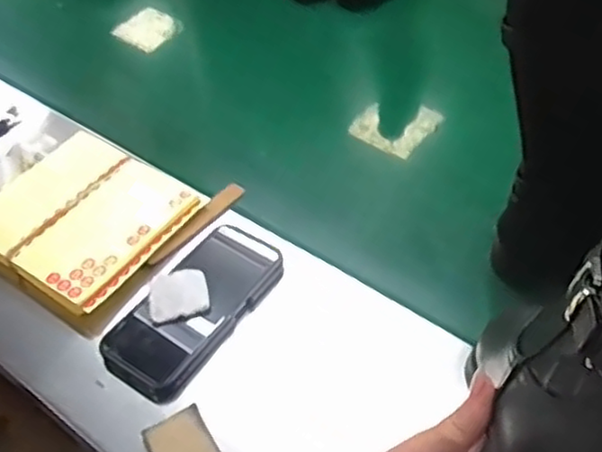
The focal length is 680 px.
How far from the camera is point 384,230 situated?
1.43 meters

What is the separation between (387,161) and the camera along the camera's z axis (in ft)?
4.42

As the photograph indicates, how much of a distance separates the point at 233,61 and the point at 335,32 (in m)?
0.37

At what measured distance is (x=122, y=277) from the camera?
60.8 cm

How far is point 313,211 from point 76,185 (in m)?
0.76

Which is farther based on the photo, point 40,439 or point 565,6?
point 40,439

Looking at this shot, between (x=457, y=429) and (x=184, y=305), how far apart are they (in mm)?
297

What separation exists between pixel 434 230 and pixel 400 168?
159mm

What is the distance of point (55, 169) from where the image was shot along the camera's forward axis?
0.69 m

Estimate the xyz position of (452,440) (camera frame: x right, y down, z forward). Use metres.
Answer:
(0.077, 0.109, 0.347)

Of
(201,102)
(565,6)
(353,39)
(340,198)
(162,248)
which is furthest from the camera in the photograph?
(201,102)

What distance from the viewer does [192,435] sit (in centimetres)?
50.9

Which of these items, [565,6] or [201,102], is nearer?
[565,6]

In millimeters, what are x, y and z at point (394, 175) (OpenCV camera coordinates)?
(189, -102, 1373)

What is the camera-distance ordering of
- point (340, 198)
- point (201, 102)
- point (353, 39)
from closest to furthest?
point (353, 39)
point (340, 198)
point (201, 102)

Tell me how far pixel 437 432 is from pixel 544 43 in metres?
0.28

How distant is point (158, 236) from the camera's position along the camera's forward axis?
63.2cm

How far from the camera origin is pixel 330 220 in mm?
1402

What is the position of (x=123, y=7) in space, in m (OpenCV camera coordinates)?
(-0.632, -0.778, 2.440)

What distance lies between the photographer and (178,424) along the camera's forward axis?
0.51 metres

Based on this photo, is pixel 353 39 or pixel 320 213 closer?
pixel 353 39

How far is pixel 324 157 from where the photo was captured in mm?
1349

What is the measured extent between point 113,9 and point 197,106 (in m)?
1.06
